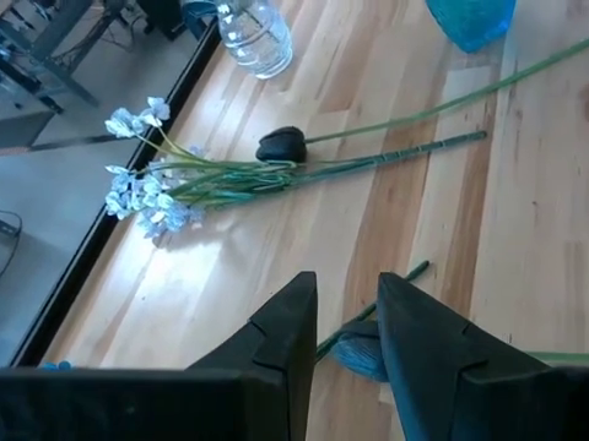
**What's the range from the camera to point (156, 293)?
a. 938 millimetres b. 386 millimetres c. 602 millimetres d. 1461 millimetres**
b

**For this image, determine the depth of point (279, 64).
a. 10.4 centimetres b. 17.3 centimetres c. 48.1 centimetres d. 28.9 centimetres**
c

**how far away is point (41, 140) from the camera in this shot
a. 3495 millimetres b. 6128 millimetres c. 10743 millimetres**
a

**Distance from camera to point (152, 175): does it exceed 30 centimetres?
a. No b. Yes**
b

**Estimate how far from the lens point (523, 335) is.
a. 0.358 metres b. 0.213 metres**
b

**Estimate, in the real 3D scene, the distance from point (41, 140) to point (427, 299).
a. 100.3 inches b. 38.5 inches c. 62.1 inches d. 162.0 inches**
d

